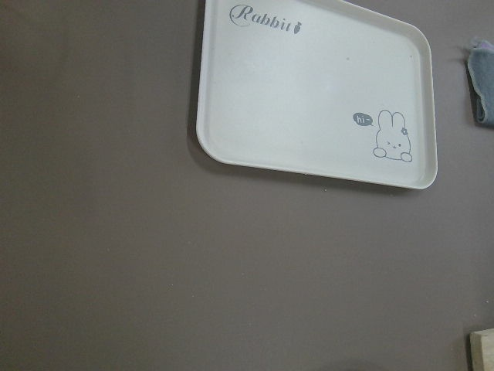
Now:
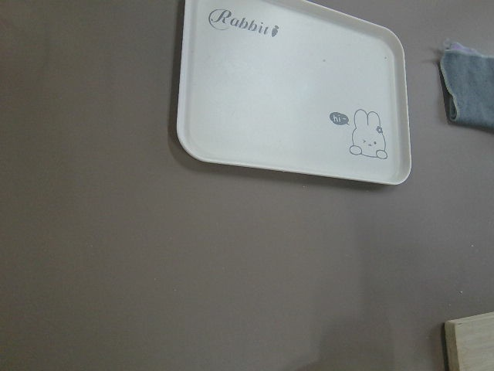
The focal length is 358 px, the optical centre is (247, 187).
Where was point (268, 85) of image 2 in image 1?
[290, 84]
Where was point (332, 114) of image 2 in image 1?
[355, 115]
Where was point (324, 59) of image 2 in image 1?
[348, 58]
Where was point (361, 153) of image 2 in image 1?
[385, 155]
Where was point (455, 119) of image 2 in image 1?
[482, 121]
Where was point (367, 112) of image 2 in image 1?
[392, 113]
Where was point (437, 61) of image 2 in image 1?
[464, 60]
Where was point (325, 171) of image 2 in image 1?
[348, 174]
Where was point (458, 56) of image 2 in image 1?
[486, 55]
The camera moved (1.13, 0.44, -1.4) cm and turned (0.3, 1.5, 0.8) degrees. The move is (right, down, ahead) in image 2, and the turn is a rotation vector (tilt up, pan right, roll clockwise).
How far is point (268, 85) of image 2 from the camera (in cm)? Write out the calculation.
Same point in image 1: (290, 84)
Lens distortion: small
Corrected for the turn = (290, 84) rotated by (-0.3, -1.5, -0.8) degrees = (279, 86)
Shift in x = 279 − 268 = 11 px
Pixels from centre = 279 − 247 = 32 px
Depth = (focal length × move right − pixels from centre × move ahead) / shift = (358 × 1.13 − 32 × (-1.4)) / 11 = (404.54 − (-44.8)) / 11 = 449.34 / 11 = 40.8 cm
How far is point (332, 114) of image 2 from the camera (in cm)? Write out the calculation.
Same point in image 1: (355, 115)
Lens distortion: small
Corrected for the turn = (355, 115) rotated by (-0.3, -1.5, -0.8) degrees = (344, 116)
Shift in x = 344 − 332 = 12 px
Pixels from centre = 344 − 247 = 97 px
Depth = (focal length × move right − pixels from centre × move ahead) / shift = (358 × 1.13 − 97 × (-1.4)) / 12 = (404.54 − (-135.8)) / 12 = 540.34 / 12 = 45.0 cm
